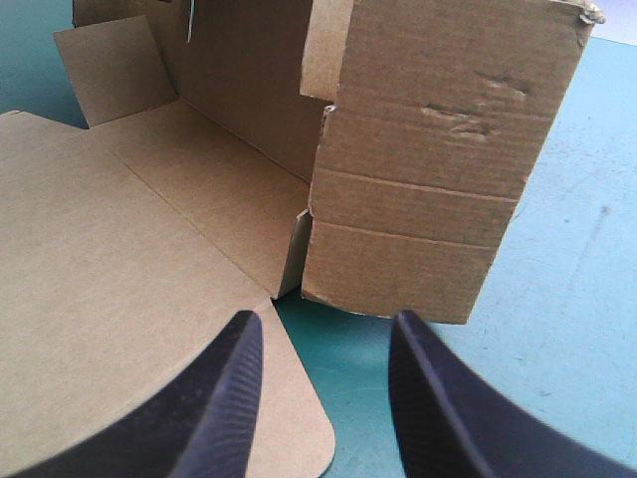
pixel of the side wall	x=428, y=168
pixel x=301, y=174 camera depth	42.9 centimeters.
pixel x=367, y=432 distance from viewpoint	26.4 centimeters.
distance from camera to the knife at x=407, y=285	No knife in view.
